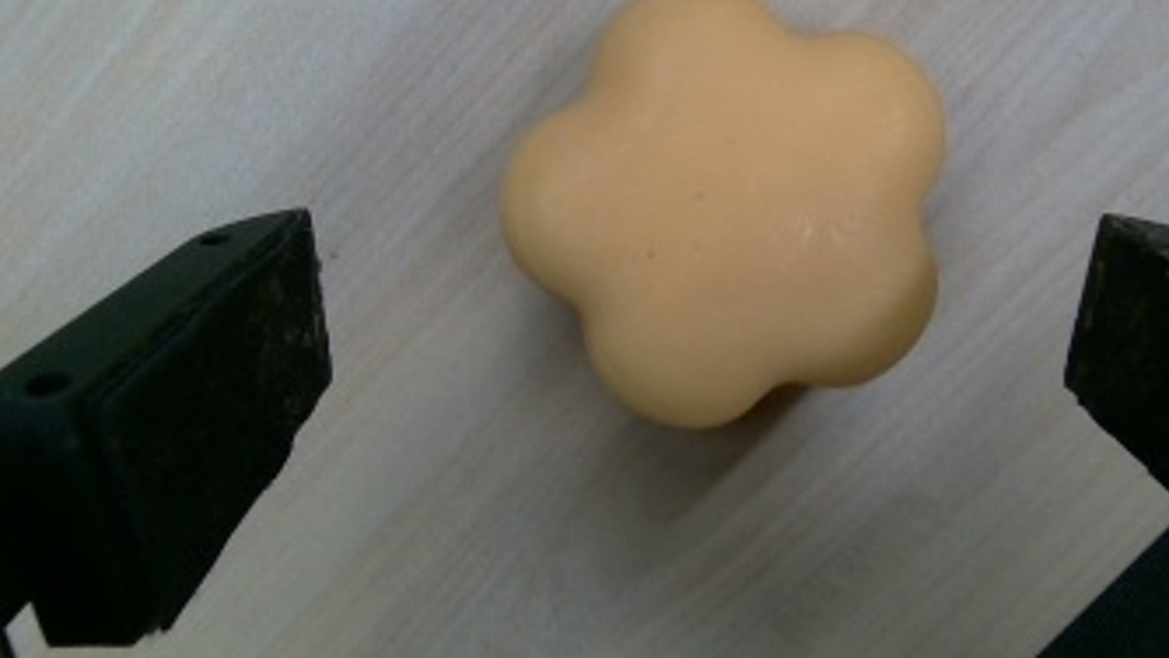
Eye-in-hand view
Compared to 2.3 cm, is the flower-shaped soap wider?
Yes.
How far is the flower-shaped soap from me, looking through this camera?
10.2 cm.
